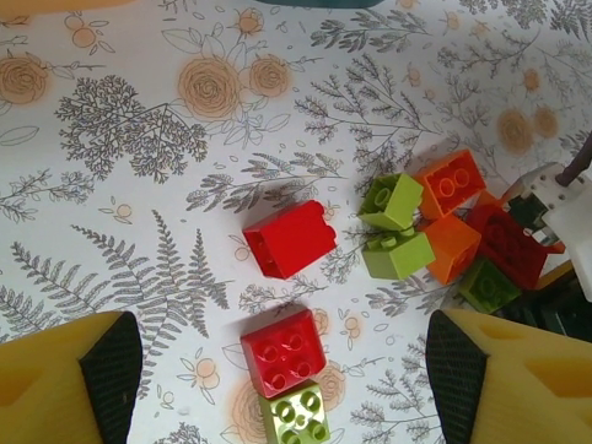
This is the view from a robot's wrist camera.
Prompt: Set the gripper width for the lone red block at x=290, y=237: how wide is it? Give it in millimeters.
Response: approx. 47 millimeters

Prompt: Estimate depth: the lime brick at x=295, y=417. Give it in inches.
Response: approx. 10.3 inches

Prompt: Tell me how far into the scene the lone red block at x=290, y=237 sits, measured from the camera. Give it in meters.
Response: approx. 0.268 meters

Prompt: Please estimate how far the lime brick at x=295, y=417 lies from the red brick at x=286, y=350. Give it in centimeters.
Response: approx. 3.6 centimeters

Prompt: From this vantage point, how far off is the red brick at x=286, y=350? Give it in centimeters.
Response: approx. 26.9 centimeters

